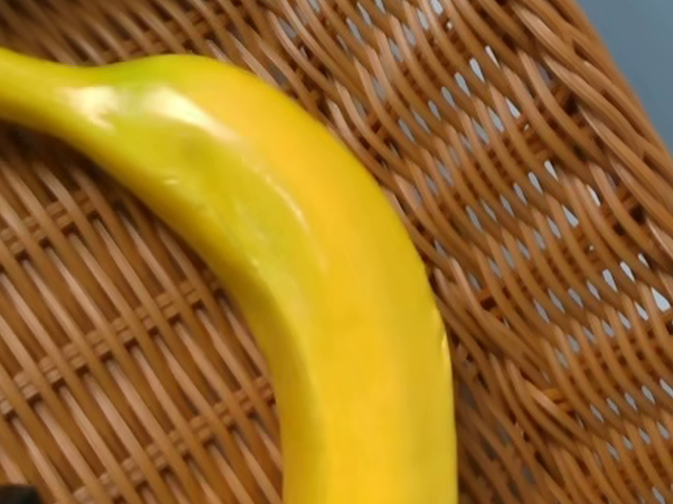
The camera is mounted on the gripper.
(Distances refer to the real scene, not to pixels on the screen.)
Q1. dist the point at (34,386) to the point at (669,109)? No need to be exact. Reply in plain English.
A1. Somewhere around 32 centimetres.

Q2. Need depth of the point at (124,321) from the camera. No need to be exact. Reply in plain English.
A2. Somewhere near 21 centimetres.

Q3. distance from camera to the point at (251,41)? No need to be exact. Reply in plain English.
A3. 23 centimetres.

